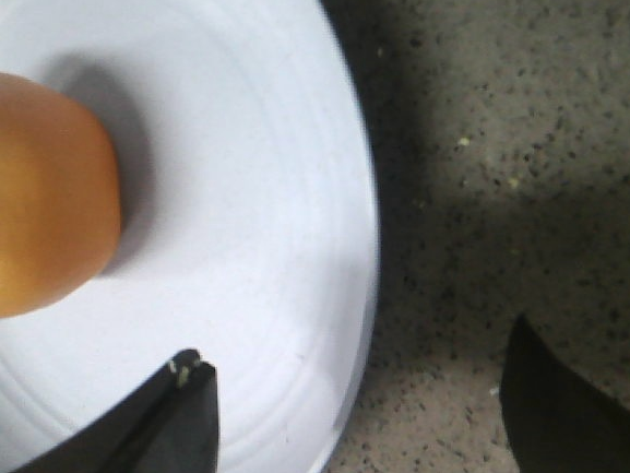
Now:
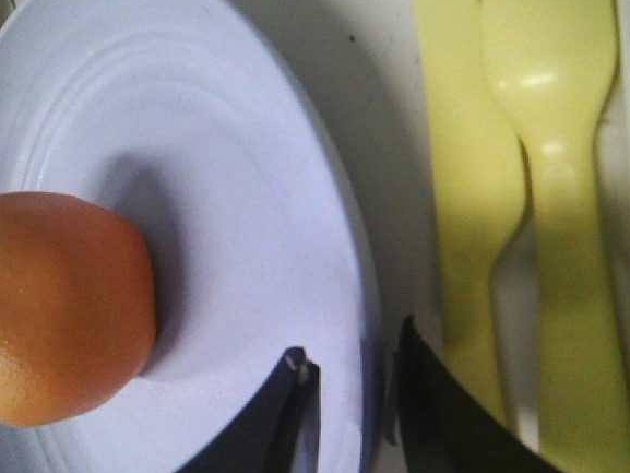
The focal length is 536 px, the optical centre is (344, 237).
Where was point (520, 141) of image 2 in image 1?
out of view
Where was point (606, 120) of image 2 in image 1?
out of view
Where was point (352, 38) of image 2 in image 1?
out of view
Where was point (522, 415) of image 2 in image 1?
out of view
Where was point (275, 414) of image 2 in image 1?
on the gripper
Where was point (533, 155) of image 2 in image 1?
out of view
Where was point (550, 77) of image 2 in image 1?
out of view
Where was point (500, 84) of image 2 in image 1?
out of view
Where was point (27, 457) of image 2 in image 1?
out of view
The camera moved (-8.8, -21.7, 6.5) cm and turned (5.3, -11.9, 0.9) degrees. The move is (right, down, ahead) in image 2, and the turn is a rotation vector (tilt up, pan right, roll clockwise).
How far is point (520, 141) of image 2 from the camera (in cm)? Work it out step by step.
In image 1: out of view, so can't triangulate
Estimated depth: about 11.5 cm
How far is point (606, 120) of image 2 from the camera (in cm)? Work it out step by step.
In image 1: out of view, so can't triangulate
Estimated depth: about 10.4 cm
